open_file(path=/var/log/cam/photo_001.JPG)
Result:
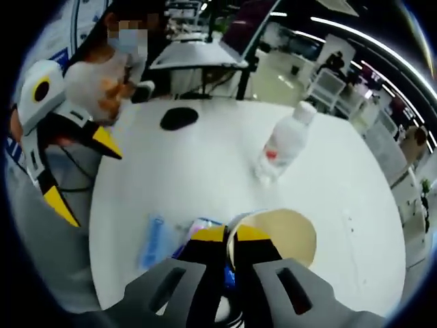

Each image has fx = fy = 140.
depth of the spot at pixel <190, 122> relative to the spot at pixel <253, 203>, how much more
Estimated 10 cm.
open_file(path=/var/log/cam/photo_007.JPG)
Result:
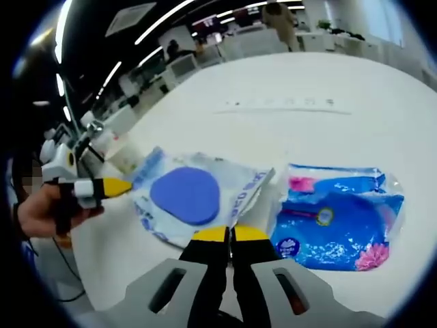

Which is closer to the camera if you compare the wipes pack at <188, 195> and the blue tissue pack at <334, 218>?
The blue tissue pack sits closer.
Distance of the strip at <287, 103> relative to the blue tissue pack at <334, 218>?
Around 22 cm, point to point.
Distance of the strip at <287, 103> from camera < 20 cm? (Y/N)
N
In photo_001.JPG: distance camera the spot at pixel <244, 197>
26 cm or so.
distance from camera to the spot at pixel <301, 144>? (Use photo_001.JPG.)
Its depth is about 20 cm.
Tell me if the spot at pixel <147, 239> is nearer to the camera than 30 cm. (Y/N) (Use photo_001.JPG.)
Y
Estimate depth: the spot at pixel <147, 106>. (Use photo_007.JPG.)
The spot at pixel <147, 106> sits about 364 cm away.
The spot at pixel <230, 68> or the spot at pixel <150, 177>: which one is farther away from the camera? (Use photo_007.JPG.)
The spot at pixel <230, 68>.
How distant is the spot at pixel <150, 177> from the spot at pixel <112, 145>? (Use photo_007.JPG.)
Around 13 cm, point to point.
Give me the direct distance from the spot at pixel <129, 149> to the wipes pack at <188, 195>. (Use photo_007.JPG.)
About 14 cm, straight-line.
